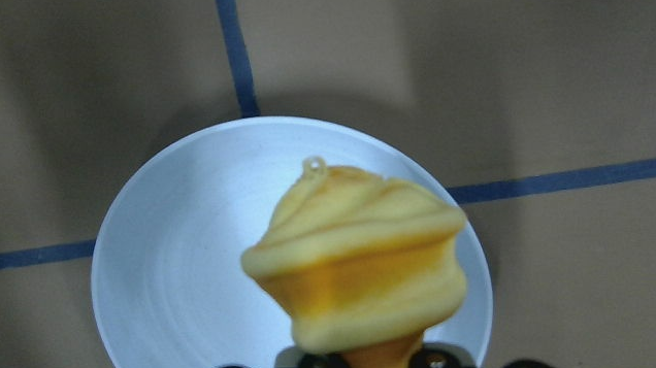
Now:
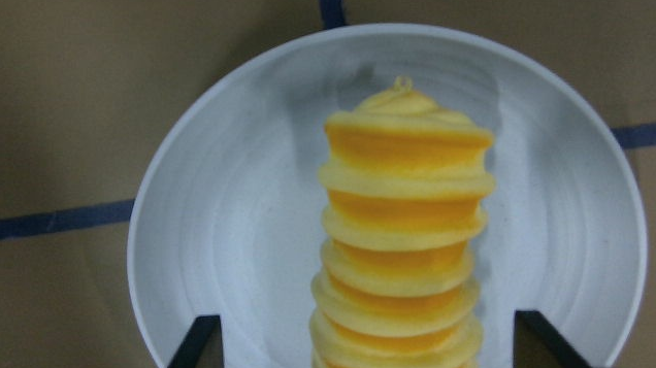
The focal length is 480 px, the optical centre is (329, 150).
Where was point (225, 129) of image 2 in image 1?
[164, 188]
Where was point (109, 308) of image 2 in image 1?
[86, 324]
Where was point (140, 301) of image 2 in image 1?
[102, 319]
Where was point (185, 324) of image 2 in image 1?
[140, 337]
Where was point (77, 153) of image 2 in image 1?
[58, 203]
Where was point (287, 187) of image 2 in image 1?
[218, 230]
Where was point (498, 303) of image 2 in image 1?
hidden
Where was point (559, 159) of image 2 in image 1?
hidden
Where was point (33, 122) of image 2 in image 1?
[24, 179]
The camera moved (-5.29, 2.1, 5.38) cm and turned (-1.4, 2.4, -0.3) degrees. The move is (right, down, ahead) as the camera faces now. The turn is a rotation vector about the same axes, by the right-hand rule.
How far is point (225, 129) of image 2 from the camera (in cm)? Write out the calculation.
Match in image 1: (164, 188)
Lens distortion: small
Without the rotation = (164, 188) rotated by (1.4, -2.4, 0.3) degrees = (141, 176)
Parallax in x = 141 - 225 = -84 px
Pixels from centre = 141 - 329 = -188 px
Depth = (focal length * move right - pixels from centre * move ahead) / parallax = (480 * (-5.29) - (-188) * 5.38) / (-84) = (-2539.2 - (-1011.44)) / (-84) = -1527.76 / (-84) = 18.2 cm
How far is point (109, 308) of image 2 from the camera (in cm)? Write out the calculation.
Match in image 1: (86, 324)
Lens distortion: small
Without the rotation = (86, 324) rotated by (1.4, -2.4, 0.3) degrees = (62, 313)
Parallax in x = 62 - 109 = -47 px
Pixels from centre = 62 - 329 = -267 px
Depth = (focal length * move right - pixels from centre * move ahead) / parallax = (480 * (-5.29) - (-267) * 5.38) / (-47) = (-2539.2 - (-1436.46)) / (-47) = -1102.74 / (-47) = 23.5 cm
